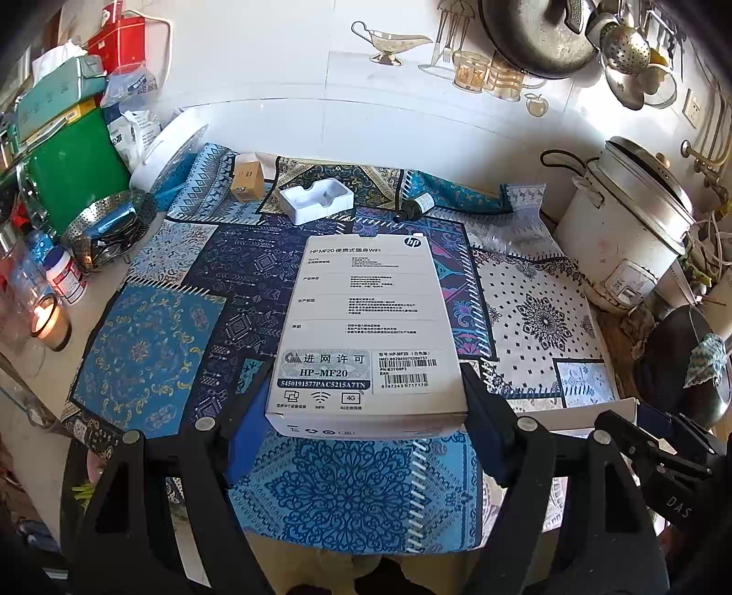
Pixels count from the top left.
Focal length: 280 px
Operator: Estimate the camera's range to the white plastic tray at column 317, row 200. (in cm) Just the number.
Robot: 44.0
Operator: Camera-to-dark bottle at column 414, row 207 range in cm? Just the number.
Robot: 43.2
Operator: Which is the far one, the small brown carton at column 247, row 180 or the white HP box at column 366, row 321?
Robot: small brown carton
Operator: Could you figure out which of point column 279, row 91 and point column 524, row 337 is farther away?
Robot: point column 279, row 91
